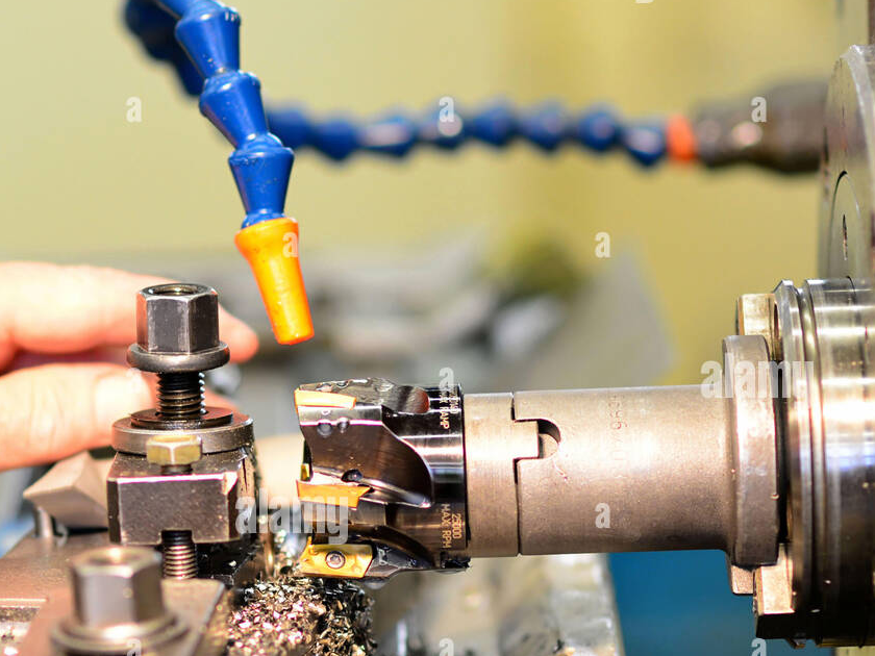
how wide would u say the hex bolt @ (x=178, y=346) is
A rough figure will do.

~1 in.

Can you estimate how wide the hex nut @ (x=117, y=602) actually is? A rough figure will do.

~1 in.

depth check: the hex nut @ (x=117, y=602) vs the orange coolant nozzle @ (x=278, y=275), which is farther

The orange coolant nozzle.

